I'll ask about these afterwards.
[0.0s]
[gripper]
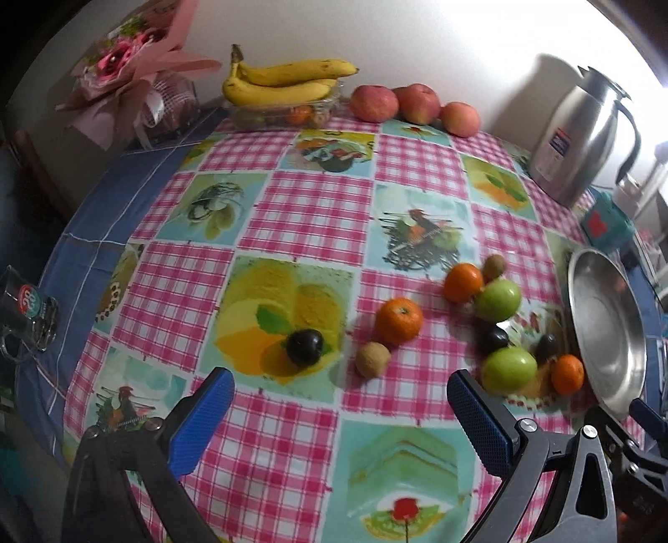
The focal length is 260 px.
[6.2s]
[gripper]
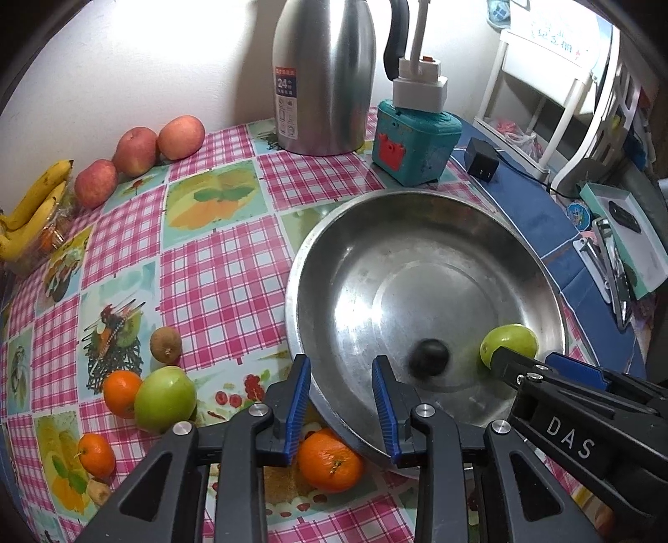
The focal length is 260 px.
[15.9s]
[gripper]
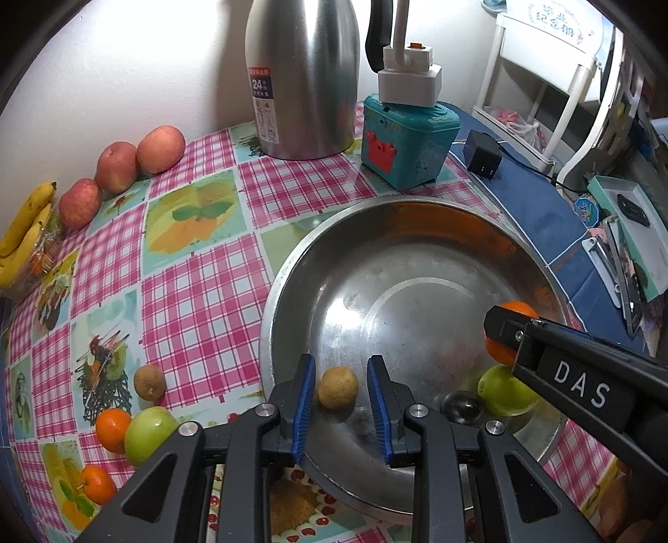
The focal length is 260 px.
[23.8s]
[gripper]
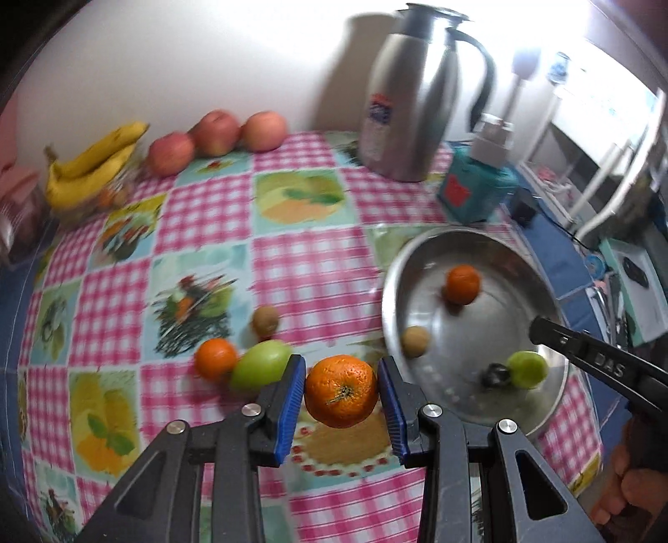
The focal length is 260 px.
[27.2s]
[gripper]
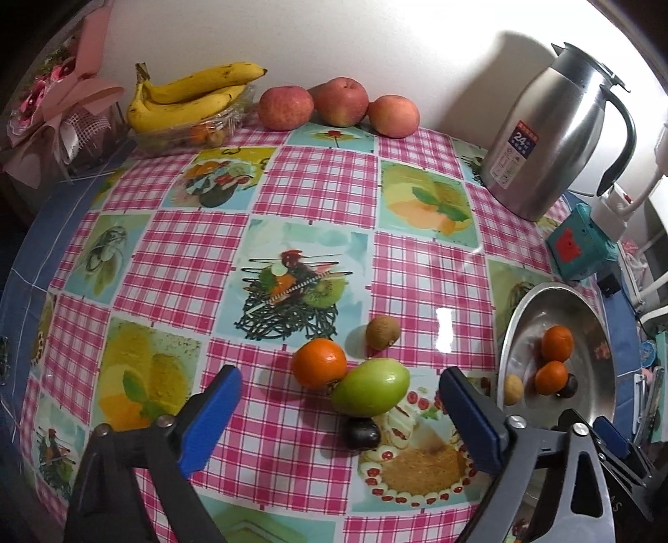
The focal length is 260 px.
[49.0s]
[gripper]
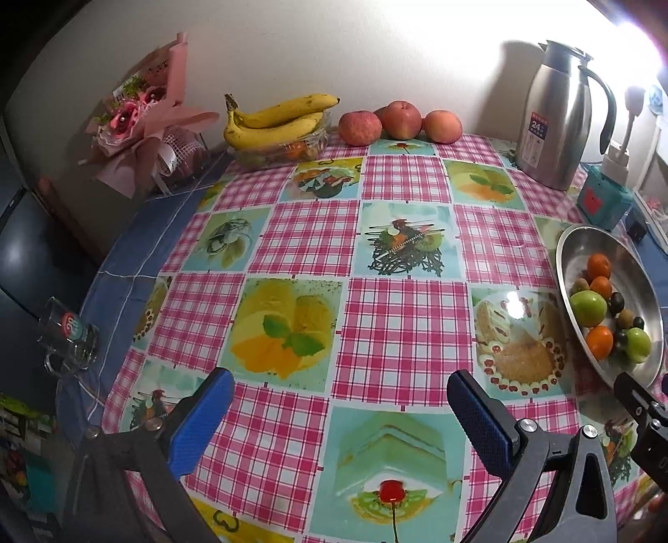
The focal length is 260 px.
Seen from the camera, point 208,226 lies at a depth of 363 millimetres.
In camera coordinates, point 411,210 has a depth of 307 millimetres.
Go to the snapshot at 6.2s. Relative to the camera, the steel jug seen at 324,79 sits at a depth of 207 millimetres.
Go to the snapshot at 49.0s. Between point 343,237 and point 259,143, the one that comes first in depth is point 343,237.
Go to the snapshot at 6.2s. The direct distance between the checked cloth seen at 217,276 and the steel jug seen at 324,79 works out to 234 millimetres.
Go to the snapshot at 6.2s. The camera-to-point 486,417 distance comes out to 154 millimetres.
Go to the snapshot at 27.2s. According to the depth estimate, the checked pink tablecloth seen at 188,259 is 212 millimetres from the camera.
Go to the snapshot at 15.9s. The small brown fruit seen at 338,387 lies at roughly 139 millimetres from the camera.
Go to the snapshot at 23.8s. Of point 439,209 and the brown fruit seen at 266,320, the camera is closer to the brown fruit seen at 266,320.
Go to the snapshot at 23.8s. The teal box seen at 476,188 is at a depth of 263 millimetres.
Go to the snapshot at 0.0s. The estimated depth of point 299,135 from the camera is 330 millimetres.
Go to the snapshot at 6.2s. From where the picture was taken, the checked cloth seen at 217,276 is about 198 millimetres away.
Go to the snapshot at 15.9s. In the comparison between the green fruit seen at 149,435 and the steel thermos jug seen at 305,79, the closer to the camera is the green fruit.
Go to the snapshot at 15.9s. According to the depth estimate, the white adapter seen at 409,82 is 147 millimetres from the camera.
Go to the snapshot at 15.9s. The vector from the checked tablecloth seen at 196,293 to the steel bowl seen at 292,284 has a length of 91 millimetres.
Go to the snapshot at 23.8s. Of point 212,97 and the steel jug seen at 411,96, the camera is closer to the steel jug seen at 411,96.
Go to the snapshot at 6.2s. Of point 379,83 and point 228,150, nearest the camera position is point 228,150.
